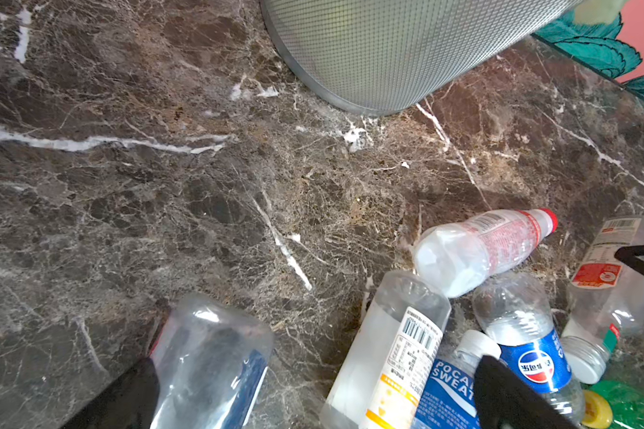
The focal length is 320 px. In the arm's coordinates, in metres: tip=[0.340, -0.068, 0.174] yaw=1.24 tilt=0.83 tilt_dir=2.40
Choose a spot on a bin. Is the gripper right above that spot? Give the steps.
Bin: at (410, 3)
Spot straight below the gripper: (221, 324)
Error right in the image ~ 0.076 m
Error up in the image ~ 0.176 m
Image right, in the arm's axes = (cos(yaw), sin(yaw)) = (cos(1.24), sin(1.24)) = (0.325, 0.946)
Image up, in the arm's axes = (-sin(yaw), cos(yaw)) = (-0.946, 0.325)
Move = error right * image right + error up * image up = 0.076 * (0.325, 0.946) + 0.176 * (-0.946, 0.325) = (-0.142, 0.129) m
New position = tip + move = (0.340, -0.068) + (-0.142, 0.129) = (0.198, 0.061) m
Length of the move = sqrt((-0.142)**2 + 0.129**2) = 0.192 m
Lined up (within 0.02 m)? 0.192 >= 0.02, so no
